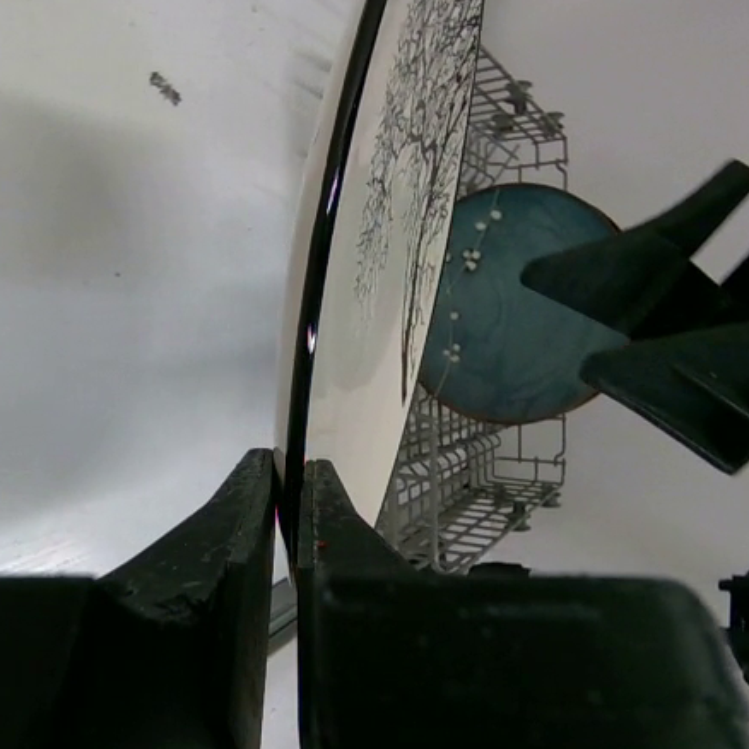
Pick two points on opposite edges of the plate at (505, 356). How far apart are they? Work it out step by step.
Real size ≈ 22.0 cm
Edges: (508, 423), (558, 189)
Size in the image = √((558 - 508)² + (423 - 189)²) = 239 px
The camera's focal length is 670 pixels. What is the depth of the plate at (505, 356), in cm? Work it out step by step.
Distance = focal length × real size / size in the image = 670 × 22.0 / 239 = 61.7 cm
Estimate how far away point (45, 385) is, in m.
0.380
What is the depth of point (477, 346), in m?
0.661
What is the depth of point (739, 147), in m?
0.808
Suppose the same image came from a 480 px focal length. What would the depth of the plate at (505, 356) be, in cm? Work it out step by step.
Distance = focal length × real size / size in the image = 480 × 22.0 / 239 = 44.2 cm
